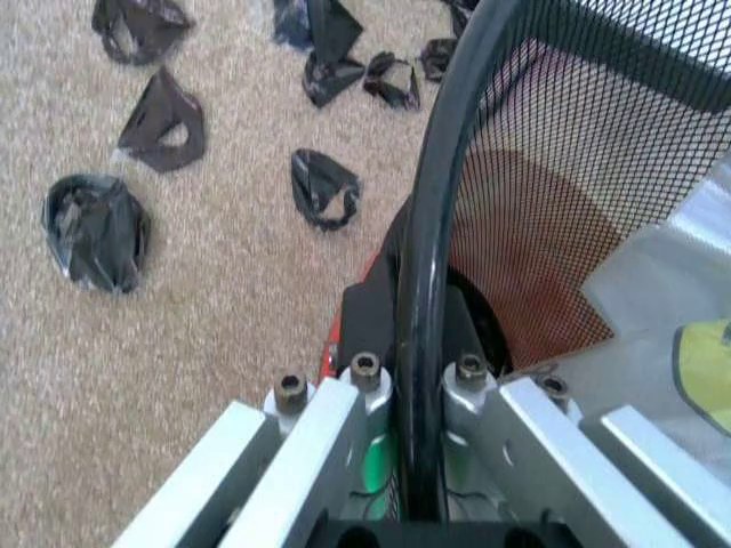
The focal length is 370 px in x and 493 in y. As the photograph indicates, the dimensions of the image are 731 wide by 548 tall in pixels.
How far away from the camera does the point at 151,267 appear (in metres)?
0.282

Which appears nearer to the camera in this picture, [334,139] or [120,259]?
[120,259]

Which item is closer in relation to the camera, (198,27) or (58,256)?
(58,256)

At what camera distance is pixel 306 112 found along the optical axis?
35.4 centimetres

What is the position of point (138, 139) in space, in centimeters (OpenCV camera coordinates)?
(-18.0, -8.3, 29.6)

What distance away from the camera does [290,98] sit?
351 mm

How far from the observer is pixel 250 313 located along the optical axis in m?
0.301

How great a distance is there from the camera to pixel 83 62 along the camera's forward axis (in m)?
0.294

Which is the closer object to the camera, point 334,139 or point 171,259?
point 171,259

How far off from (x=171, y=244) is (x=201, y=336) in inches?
2.34

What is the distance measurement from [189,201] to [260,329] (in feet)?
0.322

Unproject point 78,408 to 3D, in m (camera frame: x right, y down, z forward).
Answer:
(-0.195, 0.068, 0.251)

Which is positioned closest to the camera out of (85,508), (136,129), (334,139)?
(85,508)

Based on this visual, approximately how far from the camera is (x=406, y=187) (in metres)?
0.375

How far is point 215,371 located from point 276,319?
0.184 ft

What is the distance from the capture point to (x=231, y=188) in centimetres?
31.5

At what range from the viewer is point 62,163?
27.5 cm

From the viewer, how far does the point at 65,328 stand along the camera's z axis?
0.844 feet

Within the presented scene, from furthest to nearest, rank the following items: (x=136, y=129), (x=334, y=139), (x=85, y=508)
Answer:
(x=334, y=139)
(x=136, y=129)
(x=85, y=508)

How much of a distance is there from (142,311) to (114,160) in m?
0.094

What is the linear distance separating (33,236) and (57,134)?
0.062 m

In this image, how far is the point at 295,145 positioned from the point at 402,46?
16.1 cm

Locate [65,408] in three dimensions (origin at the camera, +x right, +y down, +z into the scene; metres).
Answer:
(-0.202, 0.067, 0.249)
